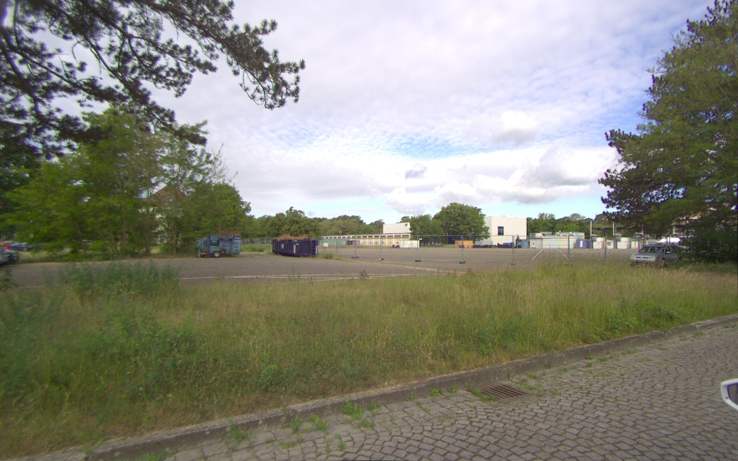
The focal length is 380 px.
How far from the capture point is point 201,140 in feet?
41.6

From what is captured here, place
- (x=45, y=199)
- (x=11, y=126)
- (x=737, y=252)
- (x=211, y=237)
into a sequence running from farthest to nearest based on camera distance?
(x=211, y=237)
(x=45, y=199)
(x=737, y=252)
(x=11, y=126)

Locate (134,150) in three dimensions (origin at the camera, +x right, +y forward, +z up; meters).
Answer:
(-16.30, 25.95, 5.44)

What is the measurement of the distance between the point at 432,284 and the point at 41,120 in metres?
12.2

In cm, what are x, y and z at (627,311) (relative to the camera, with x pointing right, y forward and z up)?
(483, 716, -142)

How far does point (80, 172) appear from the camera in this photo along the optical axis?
2254cm

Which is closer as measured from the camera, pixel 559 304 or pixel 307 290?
pixel 559 304

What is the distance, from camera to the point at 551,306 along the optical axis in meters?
6.95

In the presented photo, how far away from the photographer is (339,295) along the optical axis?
795 cm

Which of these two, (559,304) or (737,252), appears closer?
(559,304)

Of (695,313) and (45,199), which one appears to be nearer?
(695,313)

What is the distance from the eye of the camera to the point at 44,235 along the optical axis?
2549cm

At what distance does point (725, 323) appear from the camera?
771 cm

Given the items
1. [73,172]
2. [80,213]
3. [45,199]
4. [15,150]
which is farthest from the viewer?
[80,213]

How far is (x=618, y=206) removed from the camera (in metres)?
28.4

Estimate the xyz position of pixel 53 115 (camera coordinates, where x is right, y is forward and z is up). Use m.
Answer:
(-9.62, 11.45, 3.43)

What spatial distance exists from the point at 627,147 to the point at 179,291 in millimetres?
26069

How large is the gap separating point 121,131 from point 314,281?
22663 millimetres

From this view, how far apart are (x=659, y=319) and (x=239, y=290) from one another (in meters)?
8.31

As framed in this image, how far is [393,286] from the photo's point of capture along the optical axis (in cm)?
894

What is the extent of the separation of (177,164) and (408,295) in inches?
968

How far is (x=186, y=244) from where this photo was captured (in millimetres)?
33458

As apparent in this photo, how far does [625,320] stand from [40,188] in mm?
30975
